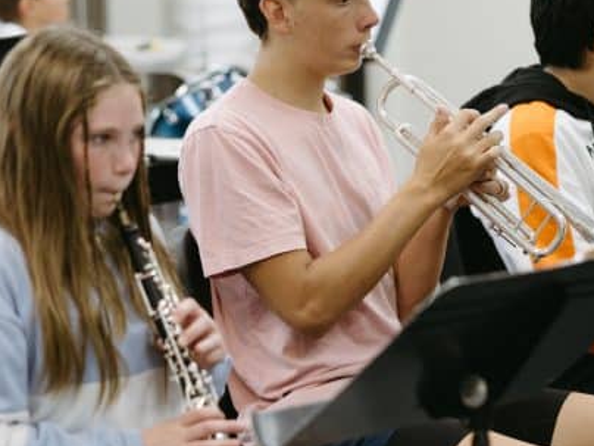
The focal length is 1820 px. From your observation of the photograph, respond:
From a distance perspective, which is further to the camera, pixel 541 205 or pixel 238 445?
pixel 541 205

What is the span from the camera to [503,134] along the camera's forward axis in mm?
2494

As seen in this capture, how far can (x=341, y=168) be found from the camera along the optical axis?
2.48 metres

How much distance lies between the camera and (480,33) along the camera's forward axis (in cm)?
807

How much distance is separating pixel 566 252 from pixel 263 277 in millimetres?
500

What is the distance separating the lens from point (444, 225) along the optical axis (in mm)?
2483

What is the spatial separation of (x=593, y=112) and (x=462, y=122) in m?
0.54

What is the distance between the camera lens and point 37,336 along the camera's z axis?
1959 mm

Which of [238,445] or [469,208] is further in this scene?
[469,208]

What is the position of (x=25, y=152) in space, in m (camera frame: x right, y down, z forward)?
(-0.30, -0.08, 2.02)

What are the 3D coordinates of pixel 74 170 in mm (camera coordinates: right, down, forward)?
(-243, -58, 2022)

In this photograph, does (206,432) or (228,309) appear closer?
(206,432)

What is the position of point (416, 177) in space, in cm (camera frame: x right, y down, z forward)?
(15, -6, 233)

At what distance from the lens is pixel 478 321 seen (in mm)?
1696

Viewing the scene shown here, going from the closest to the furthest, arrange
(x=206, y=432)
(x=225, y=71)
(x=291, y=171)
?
(x=206, y=432), (x=291, y=171), (x=225, y=71)

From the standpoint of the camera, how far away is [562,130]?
2.73m

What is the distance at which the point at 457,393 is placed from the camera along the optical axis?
5.84ft

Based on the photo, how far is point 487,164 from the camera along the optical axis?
2.35 metres

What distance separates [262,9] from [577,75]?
0.61 m

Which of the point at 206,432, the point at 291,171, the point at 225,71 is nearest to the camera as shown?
the point at 206,432

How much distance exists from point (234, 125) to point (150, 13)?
466 centimetres

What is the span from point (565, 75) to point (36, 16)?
2.52m

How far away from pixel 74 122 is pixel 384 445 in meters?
0.65
